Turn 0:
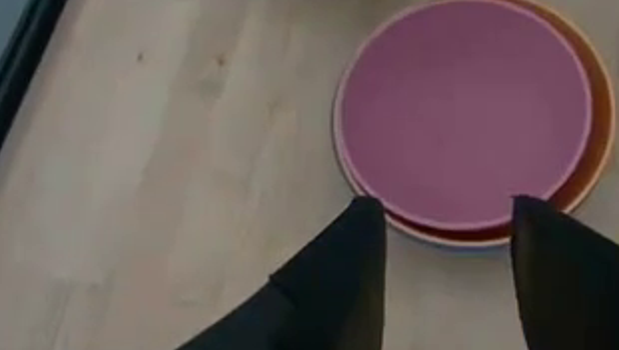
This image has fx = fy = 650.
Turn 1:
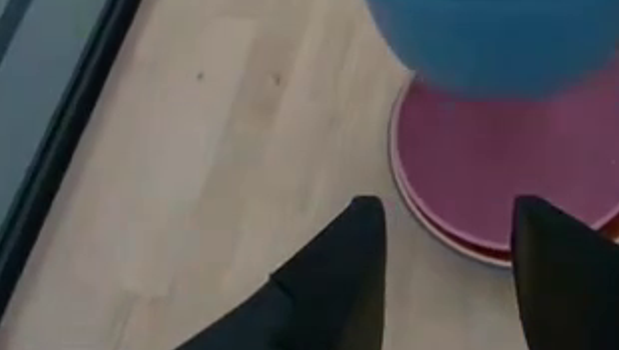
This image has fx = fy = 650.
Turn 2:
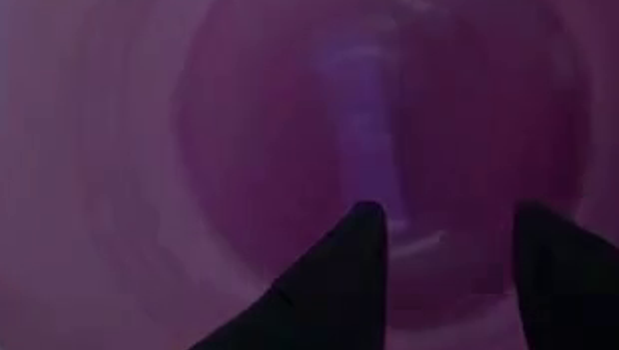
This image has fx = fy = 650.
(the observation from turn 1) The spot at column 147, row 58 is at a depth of 0.574 meters.
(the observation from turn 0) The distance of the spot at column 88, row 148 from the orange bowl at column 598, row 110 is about 0.370 meters.
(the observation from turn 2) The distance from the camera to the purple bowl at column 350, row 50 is 0.134 meters.
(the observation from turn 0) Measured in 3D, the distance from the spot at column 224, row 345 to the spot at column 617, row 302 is 0.041 meters.
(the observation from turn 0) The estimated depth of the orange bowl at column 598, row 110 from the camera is 0.354 meters.
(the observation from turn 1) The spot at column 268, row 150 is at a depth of 0.503 meters.
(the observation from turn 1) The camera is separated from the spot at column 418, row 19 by 0.273 meters.
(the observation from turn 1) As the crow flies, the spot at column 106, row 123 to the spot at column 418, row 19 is 0.357 meters.
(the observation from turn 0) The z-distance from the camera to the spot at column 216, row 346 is 0.063 meters.
